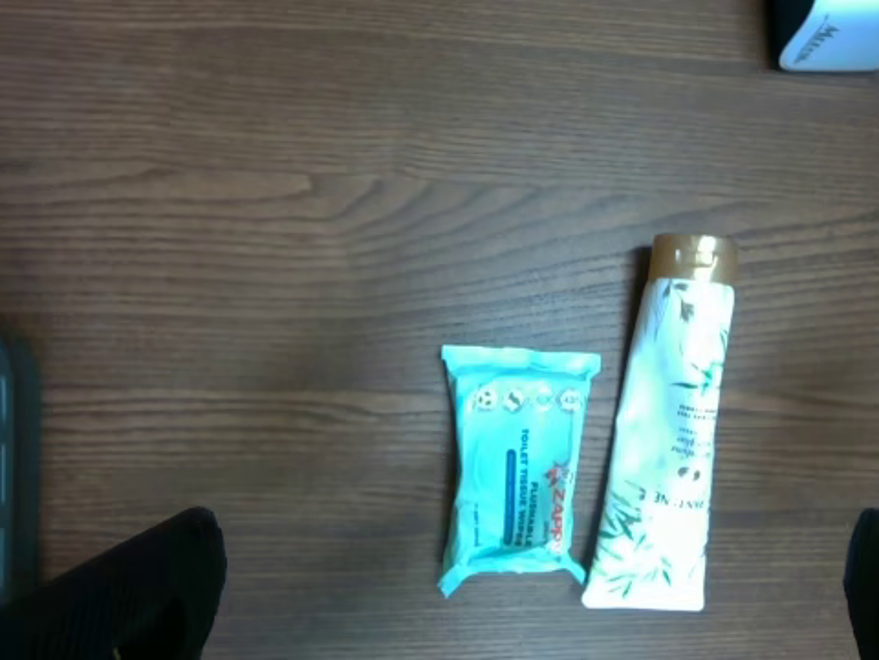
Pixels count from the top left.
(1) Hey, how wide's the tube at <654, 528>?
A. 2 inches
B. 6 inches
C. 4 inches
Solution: A. 2 inches
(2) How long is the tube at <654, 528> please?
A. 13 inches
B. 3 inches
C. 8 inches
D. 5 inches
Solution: C. 8 inches
